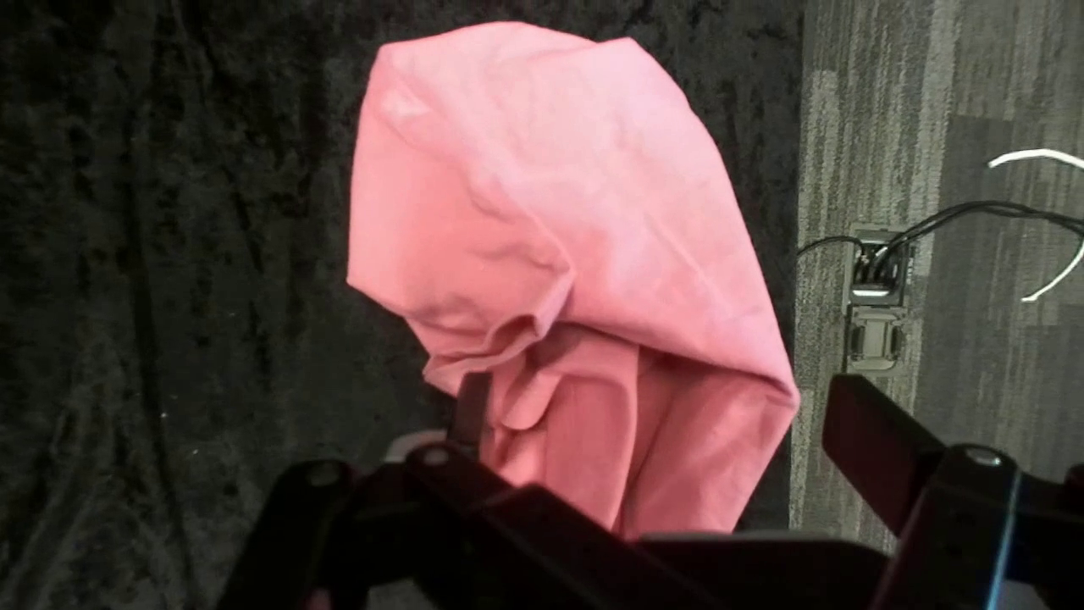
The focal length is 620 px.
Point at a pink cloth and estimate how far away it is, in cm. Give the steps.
Location: (560, 187)
Edge pixels: (414, 333), (746, 229)
Span in pixels = sqrt((746 - 414)**2 + (333 - 229)**2) = 348 px
True span ~ 13.1 cm
Depth = focal length * true span / span in pixels = 620 * 13.1 / 348 = 23.3 cm
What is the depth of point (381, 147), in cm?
22.0
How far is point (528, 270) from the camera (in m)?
0.207
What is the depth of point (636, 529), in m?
0.231
